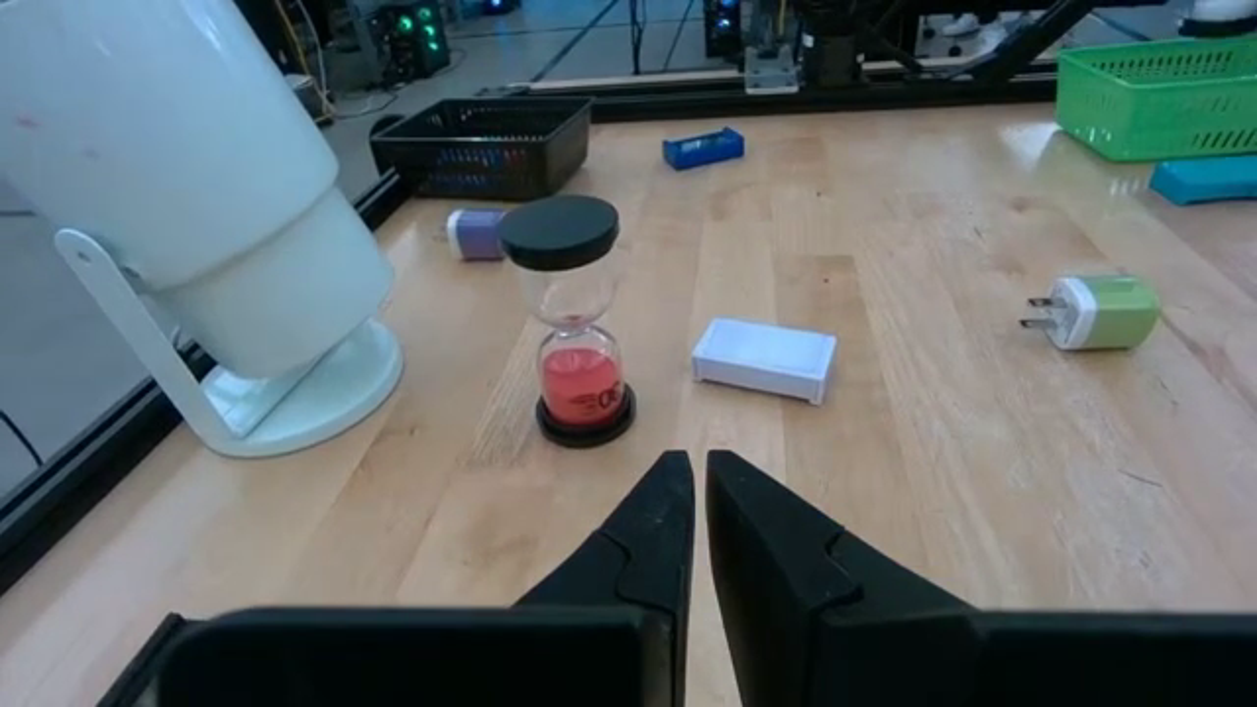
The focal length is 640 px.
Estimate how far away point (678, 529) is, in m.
0.075
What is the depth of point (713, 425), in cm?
28.2
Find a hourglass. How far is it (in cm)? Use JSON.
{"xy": [570, 323], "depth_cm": 25.5}
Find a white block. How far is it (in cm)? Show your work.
Position in the image: (765, 358)
Opposite edges: (695, 343), (830, 371)
Size in pixels = √((830 - 695)² + (371 - 343)²) = 138 px
Physical size ≈ 6.3 cm
Depth = focal length × physical size / size in pixels = 640 × 6.3 / 138 = 29.2 cm
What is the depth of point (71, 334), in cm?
193.2
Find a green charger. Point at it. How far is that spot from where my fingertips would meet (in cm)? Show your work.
Where the fingertips would meet: pixel (692, 471), depth ≈ 11.0 cm
Green charger: pixel (1096, 311), depth ≈ 27.9 cm
Forward = object depth - fingertip depth = 27.9 - 11.0 = 16.9 cm
Right of the fingertips ≈ 19.5 cm
Down from the fingertips ≈ -4.1 cm
Straight-line distance = √(forward² + right² + down²) = √(16.9² + 19.5² + (-4.1)²) = 26.1 cm
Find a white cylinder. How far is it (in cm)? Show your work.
Position in the image: (187, 187)
Opposite edges: (79, 280), (314, 122)
Size in pixels = √((314 - 79)² + (280 - 122)²) = 283 px
Physical size ≈ 10.4 cm
Depth = focal length × physical size / size in pixels = 640 × 10.4 / 283 = 23.5 cm
